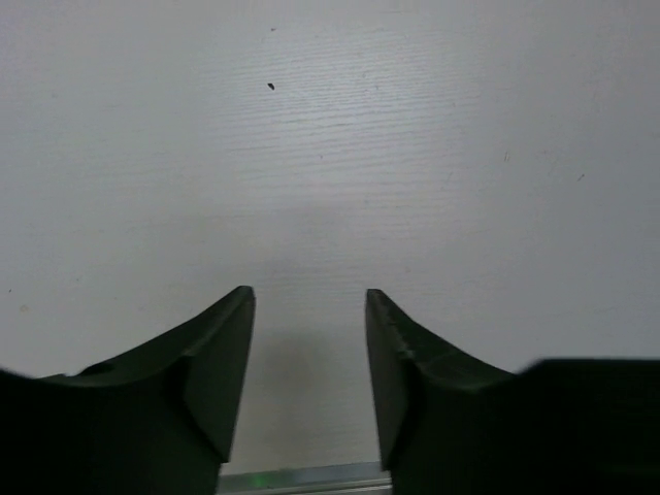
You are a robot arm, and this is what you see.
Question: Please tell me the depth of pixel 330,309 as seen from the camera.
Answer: 26.7 centimetres.

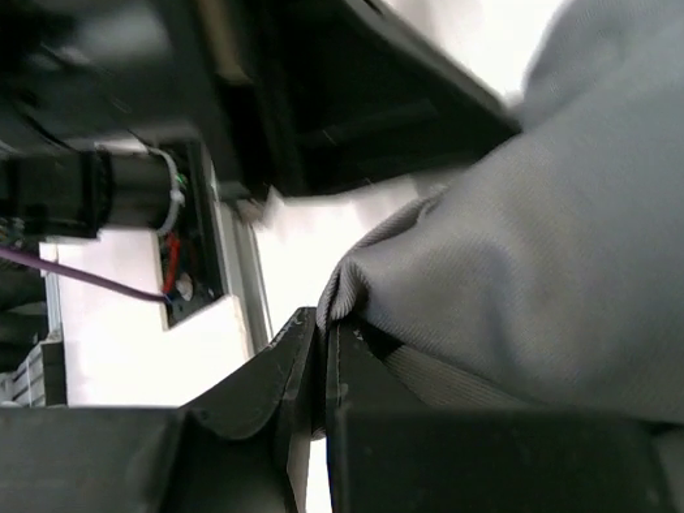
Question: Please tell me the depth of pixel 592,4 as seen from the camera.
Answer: 16.7 centimetres.

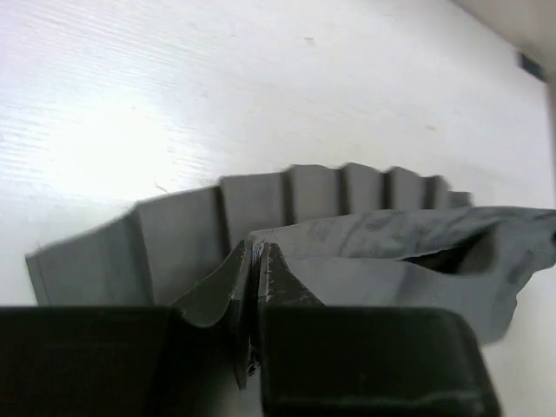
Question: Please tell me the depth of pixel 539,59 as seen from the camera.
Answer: 65.1 centimetres.

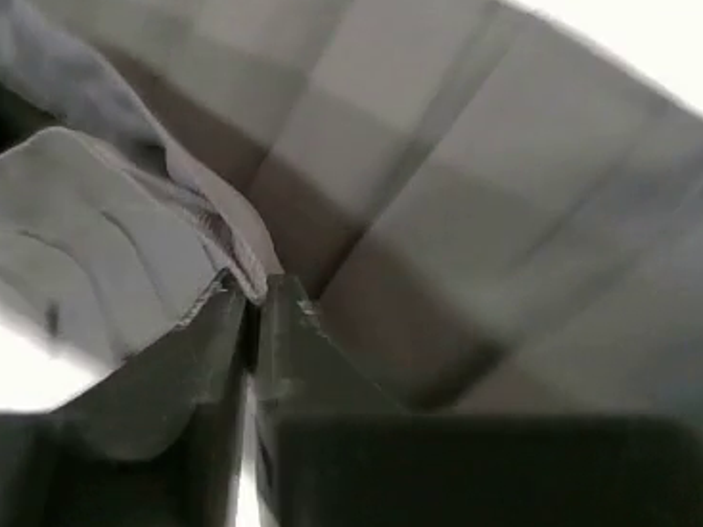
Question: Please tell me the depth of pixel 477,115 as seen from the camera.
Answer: 25.4 centimetres.

